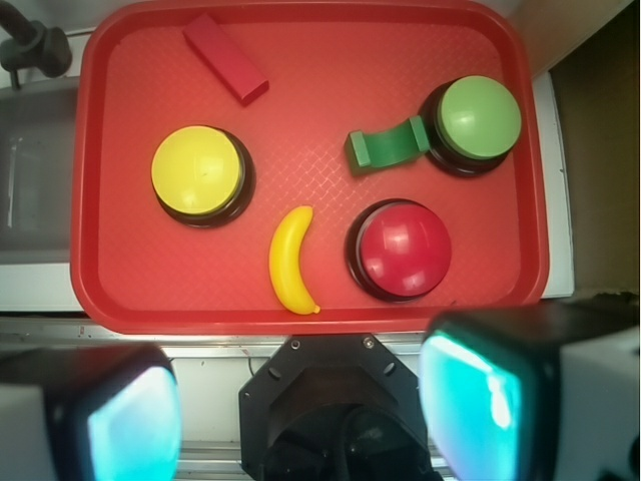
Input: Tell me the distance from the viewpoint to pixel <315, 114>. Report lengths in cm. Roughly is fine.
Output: About 29 centimeters
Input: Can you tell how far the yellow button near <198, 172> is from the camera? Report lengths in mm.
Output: About 251 millimeters
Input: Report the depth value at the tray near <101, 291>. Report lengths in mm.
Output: About 276 millimeters
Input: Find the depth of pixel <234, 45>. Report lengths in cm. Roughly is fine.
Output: About 28 centimeters
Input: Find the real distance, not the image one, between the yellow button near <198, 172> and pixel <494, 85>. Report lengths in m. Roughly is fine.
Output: About 0.25 meters
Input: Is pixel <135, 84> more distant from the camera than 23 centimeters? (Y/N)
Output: Y
